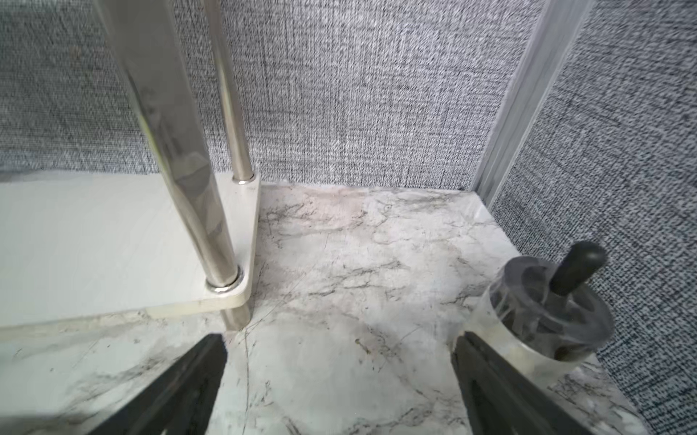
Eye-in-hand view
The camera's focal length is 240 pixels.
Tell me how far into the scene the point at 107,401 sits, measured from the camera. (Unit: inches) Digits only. 7.9
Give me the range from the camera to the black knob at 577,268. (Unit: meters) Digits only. 0.146
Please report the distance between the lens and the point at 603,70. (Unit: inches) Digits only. 11.6
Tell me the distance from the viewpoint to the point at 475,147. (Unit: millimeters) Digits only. 459
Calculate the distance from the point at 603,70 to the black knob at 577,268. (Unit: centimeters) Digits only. 29.9
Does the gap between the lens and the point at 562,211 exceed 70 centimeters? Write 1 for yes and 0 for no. 0
